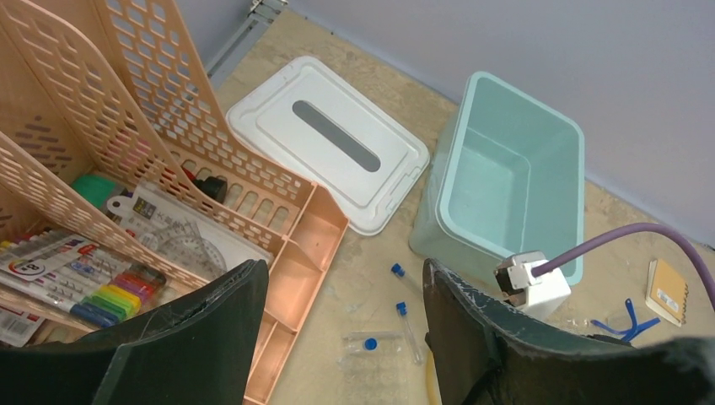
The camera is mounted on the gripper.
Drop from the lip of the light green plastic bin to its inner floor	0.14 metres
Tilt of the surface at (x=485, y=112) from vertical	3 degrees
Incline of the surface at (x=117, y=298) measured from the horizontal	48 degrees
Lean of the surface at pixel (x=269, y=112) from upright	88 degrees
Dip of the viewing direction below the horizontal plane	60 degrees
